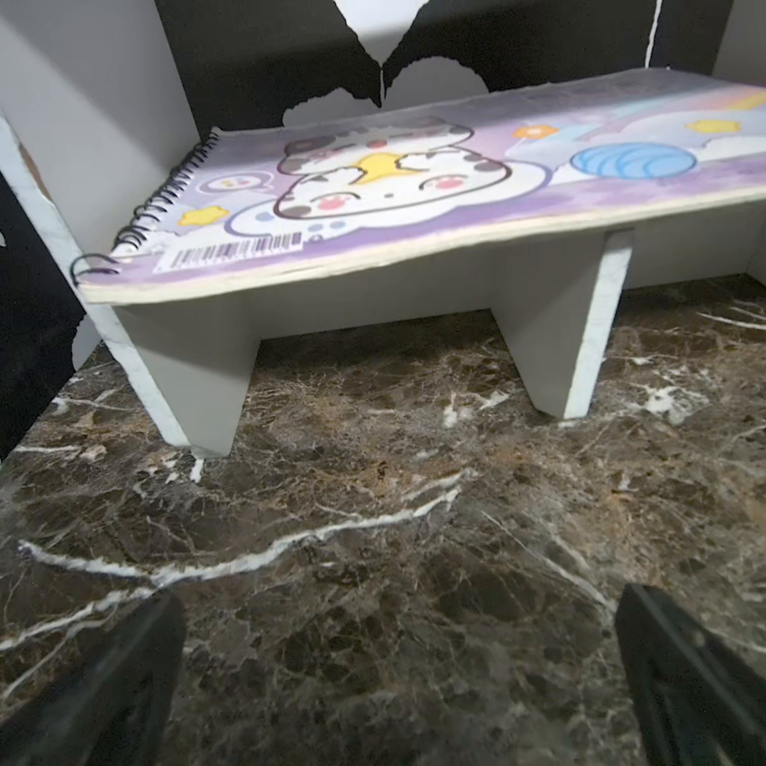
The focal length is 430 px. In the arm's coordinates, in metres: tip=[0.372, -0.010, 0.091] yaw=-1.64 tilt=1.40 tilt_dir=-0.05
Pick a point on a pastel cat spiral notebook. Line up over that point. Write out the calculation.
Pastel cat spiral notebook: pixel (280, 205)
Spot straight below the gripper: (416, 739)
Gap right in the image: about -0.035 m
Gap up in the image: about 0.122 m
Image right, in the arm's axes = (cos(yaw), sin(yaw)) = (cos(-1.64), sin(-1.64)) = (-0.069, -0.998)
Image up, in the arm's axes = (-sin(yaw), cos(yaw)) = (0.998, -0.069)
Move = gap right * image right + gap up * image up = -0.035 * (-0.069, -0.998) + 0.122 * (0.998, -0.069) = (0.124, 0.027) m
Target = tip + move = (0.372, -0.010) + (0.124, 0.027) = (0.496, 0.017) m
Length of the move = sqrt(0.124^2 + 0.027^2) = 0.127 m
Lined up to begin with (within 0.02 m)? 0.127 >= 0.02, so no
